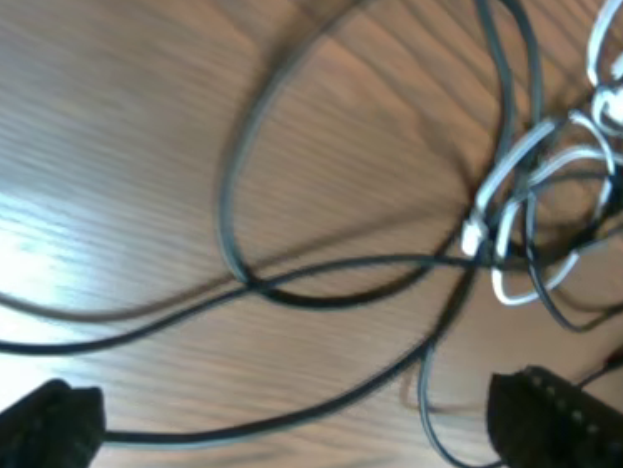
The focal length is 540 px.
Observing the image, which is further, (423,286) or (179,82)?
(423,286)

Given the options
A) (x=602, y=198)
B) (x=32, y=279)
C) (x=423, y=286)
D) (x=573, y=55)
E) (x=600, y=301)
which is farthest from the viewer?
(x=600, y=301)

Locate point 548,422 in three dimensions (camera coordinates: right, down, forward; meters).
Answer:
(0.034, 0.027, 0.079)

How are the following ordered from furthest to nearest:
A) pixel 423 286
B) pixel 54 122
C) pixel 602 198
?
pixel 602 198
pixel 423 286
pixel 54 122

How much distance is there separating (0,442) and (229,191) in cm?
15.5

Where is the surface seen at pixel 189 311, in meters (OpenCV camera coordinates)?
(-0.053, 0.033, 0.235)

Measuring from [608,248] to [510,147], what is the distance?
122 mm

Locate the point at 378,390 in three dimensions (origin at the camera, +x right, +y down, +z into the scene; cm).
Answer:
(3.8, 8.8, 31.4)

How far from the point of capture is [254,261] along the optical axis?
0.778 ft

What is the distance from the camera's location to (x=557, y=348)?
1.206 ft

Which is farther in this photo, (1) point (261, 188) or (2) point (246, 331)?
(2) point (246, 331)

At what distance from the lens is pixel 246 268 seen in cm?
23.7

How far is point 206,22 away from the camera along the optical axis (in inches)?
7.14

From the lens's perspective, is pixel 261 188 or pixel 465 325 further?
pixel 465 325

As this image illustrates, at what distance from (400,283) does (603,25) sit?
6.10 inches

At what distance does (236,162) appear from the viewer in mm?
211

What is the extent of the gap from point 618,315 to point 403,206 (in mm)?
219

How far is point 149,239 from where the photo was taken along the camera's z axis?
8.35 inches

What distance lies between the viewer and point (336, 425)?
31.5 centimetres

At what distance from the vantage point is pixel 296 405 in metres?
0.292

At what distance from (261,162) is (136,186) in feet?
0.162

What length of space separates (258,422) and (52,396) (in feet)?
0.724

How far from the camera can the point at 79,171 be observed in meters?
0.189
